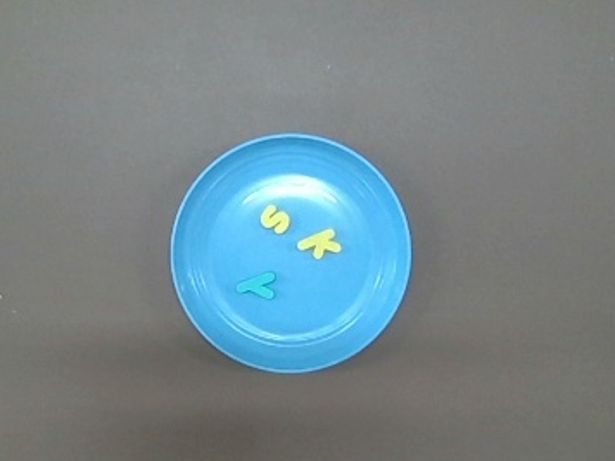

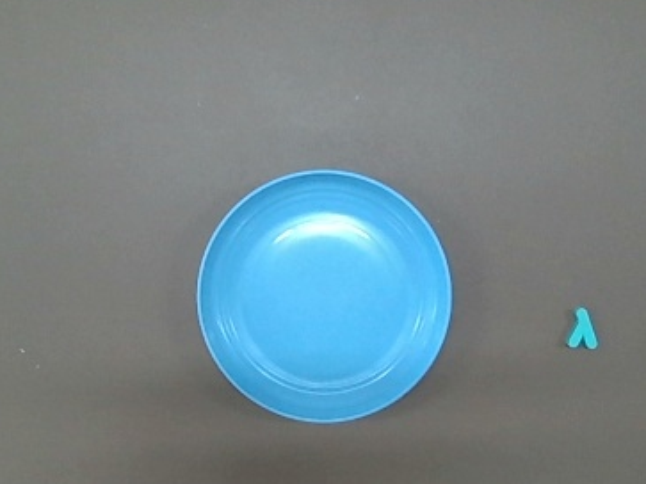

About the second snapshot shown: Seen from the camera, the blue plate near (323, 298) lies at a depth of 55.2 cm.
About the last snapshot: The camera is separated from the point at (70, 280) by 55.9 cm.
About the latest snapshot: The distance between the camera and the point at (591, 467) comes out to 56.5 cm.
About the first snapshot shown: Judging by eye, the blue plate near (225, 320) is 56.4 cm from the camera.
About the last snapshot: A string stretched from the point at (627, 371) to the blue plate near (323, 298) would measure 25.7 cm.
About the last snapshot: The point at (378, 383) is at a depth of 54.8 cm.
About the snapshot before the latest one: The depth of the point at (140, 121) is 56.3 cm.
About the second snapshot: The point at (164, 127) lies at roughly 55.6 cm from the camera.
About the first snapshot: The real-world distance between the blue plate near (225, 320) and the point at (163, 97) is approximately 19.5 cm.
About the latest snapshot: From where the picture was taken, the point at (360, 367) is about 55.3 cm away.
